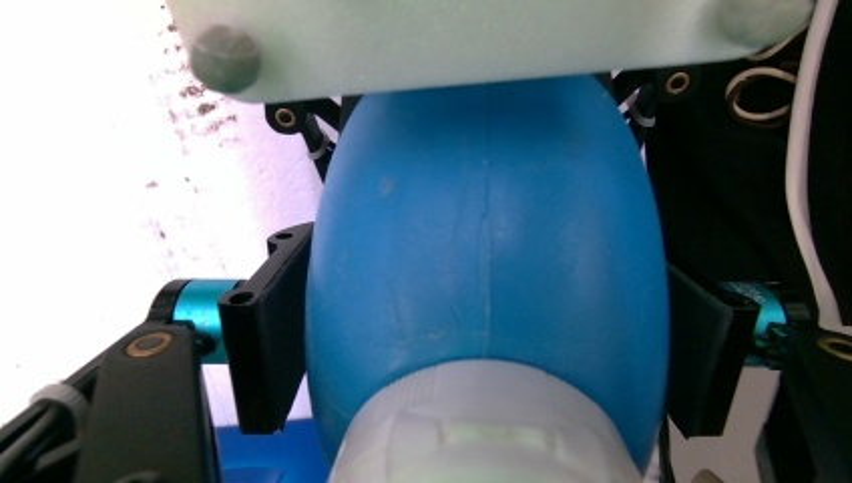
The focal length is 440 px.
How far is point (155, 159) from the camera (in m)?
0.257
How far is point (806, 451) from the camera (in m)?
0.062
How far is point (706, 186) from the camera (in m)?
0.332
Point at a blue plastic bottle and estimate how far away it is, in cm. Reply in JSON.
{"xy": [487, 254], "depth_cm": 6.4}
